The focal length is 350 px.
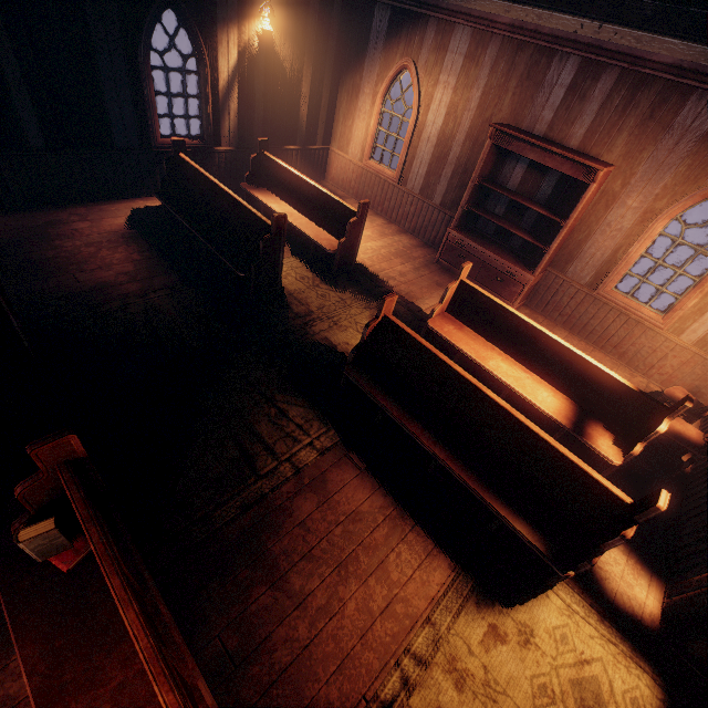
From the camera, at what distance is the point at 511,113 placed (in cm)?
626

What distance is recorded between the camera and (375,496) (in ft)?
12.0

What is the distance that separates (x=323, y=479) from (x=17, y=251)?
5.51 meters

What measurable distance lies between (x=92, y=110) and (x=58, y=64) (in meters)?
0.63

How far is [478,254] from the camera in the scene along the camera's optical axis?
704cm

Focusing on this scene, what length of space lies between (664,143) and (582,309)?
8.75 feet

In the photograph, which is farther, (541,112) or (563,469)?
(541,112)

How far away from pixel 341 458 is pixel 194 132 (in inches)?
466

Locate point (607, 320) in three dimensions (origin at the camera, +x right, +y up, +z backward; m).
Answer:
(4.56, 0.61, -6.36)

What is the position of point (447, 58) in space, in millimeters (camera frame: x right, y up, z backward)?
(1758, 5564, -6656)

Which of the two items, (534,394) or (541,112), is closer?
(534,394)

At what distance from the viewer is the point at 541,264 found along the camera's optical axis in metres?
6.32

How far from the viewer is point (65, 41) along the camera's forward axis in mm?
5121

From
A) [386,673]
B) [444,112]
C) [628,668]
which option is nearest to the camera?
[386,673]

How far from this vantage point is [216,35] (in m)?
6.29

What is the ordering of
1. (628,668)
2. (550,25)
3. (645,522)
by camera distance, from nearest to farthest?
(628,668)
(645,522)
(550,25)

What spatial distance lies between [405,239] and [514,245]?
2417mm

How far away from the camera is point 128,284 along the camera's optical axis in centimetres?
511

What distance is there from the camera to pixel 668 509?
4340 millimetres

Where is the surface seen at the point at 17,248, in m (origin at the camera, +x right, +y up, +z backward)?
(-4.90, 1.54, -5.15)

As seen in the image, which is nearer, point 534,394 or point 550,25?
point 534,394

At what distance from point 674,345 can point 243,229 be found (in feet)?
23.7

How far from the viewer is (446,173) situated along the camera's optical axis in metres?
7.48
